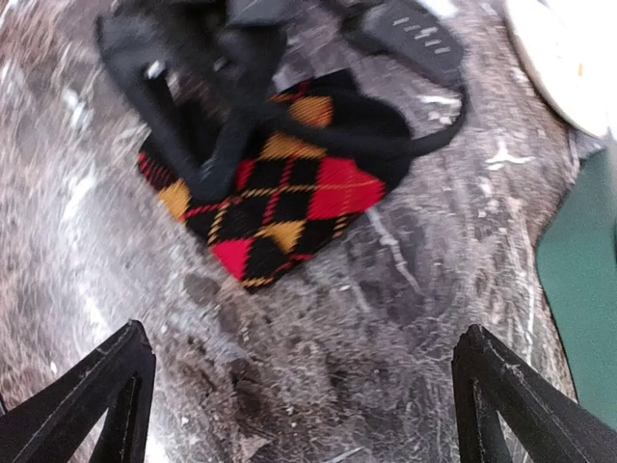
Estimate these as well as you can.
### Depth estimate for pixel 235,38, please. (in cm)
9.0 centimeters

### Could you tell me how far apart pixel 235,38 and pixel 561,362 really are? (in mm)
338 millimeters

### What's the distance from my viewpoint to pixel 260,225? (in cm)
14.3 centimeters

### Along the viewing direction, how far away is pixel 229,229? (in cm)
13.6 centimeters

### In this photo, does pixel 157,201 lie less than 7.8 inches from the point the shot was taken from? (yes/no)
yes

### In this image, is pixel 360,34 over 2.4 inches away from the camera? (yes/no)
yes

